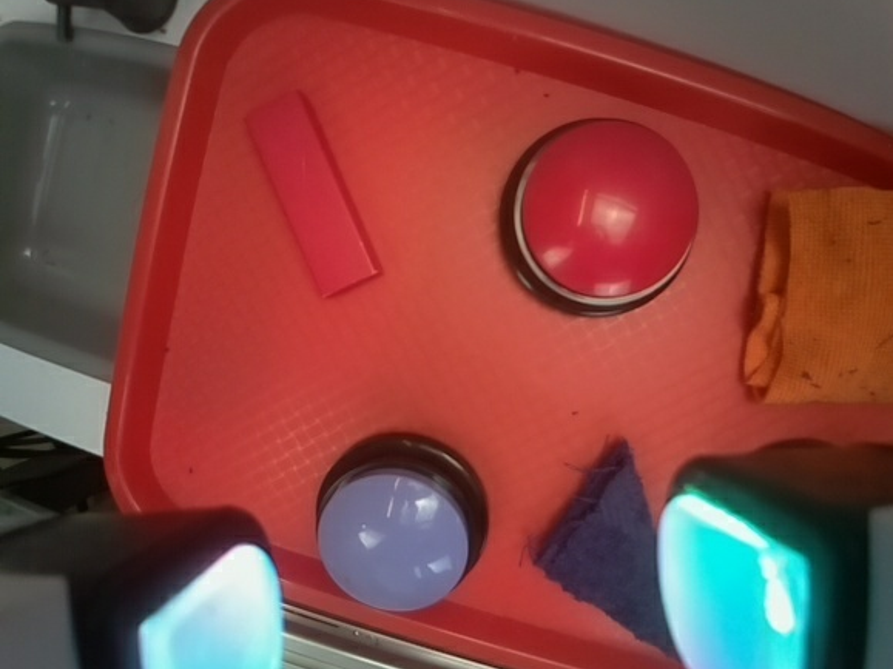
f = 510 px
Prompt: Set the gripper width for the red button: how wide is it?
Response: 2.8 inches

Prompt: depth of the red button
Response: 7.6 inches

